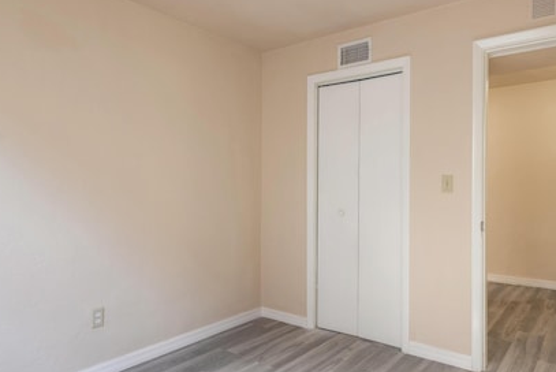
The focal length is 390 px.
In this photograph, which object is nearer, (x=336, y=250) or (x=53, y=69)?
(x=53, y=69)

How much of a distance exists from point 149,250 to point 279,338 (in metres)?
1.28

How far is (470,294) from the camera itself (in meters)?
2.60

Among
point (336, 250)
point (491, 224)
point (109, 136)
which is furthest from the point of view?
point (491, 224)

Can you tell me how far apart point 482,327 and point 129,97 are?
290cm

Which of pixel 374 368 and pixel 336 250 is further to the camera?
pixel 336 250

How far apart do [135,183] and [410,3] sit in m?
2.32

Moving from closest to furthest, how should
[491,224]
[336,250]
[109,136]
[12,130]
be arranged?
[12,130] → [109,136] → [336,250] → [491,224]

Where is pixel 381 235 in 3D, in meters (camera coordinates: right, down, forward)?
(0.85, 0.41, 3.14)

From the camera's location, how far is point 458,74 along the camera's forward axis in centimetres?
266

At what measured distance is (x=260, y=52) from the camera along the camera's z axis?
3.84 m

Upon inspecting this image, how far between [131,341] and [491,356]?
2599mm

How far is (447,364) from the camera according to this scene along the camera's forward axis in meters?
2.70

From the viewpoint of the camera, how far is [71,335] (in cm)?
255

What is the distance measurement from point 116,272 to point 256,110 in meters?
1.90

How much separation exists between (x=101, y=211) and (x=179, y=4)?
153cm

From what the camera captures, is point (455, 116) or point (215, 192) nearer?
point (455, 116)

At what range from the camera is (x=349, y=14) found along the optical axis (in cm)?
294

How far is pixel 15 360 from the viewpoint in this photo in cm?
232

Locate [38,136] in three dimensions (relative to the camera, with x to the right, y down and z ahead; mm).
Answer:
(-1382, -290, 2418)

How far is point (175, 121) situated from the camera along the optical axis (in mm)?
3117

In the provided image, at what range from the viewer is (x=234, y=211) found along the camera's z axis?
362cm

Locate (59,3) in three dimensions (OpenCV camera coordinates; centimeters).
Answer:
(-131, -110, 250)
